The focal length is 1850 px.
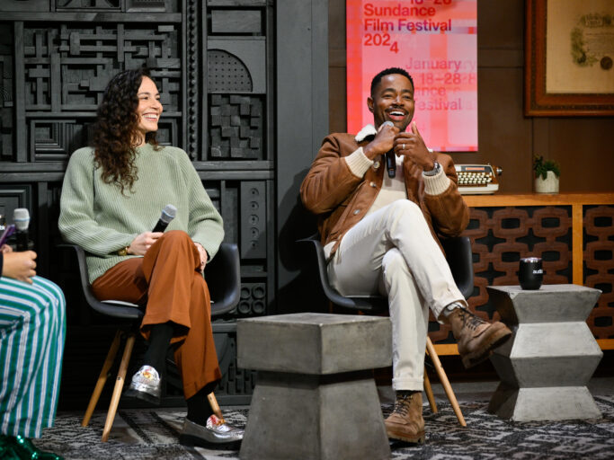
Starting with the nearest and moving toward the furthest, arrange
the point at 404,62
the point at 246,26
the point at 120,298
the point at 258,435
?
the point at 258,435
the point at 120,298
the point at 246,26
the point at 404,62

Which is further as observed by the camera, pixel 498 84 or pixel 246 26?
pixel 498 84

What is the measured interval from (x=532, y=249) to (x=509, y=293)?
6.50 feet

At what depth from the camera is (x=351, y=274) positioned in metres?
7.63

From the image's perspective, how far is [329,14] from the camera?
33.3ft

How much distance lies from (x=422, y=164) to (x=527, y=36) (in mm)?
3002

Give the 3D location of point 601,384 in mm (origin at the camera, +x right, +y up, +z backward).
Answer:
(1509, -789, -9473)

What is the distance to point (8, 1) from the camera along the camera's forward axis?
836 centimetres

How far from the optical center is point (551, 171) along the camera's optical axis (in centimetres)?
990

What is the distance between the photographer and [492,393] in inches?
354

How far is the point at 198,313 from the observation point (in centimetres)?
679

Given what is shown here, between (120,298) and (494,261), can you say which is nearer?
(120,298)

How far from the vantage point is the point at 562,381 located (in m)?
7.53

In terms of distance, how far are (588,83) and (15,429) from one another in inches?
225

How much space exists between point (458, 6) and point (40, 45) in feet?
9.32

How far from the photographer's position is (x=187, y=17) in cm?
856

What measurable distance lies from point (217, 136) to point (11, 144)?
0.95 metres

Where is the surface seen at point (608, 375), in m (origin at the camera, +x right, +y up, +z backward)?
(1.64, -0.80, -10.07)

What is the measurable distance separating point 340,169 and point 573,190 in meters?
3.17

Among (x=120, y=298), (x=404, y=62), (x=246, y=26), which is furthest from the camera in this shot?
(x=404, y=62)

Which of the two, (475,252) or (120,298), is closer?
(120,298)

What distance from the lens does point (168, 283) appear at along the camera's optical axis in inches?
260

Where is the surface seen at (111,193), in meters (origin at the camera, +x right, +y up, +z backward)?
(-0.82, 0.15, -7.73)
